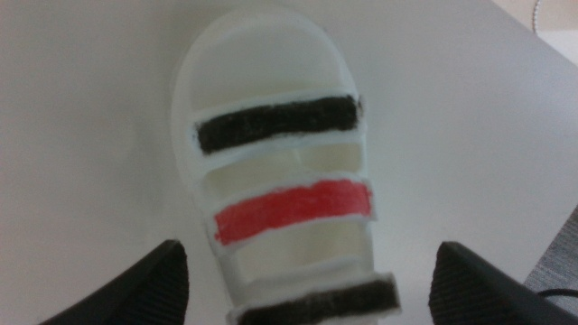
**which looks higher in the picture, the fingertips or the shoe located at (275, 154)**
The shoe located at (275, 154)

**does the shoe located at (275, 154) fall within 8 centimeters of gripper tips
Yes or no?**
Yes

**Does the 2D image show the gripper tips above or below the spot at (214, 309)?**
Above

